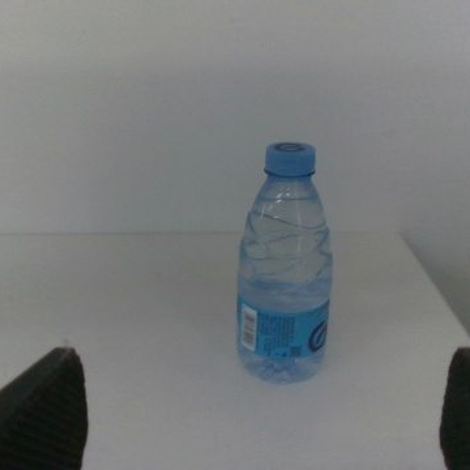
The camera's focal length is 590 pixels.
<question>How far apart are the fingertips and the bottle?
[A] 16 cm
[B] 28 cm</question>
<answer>B</answer>
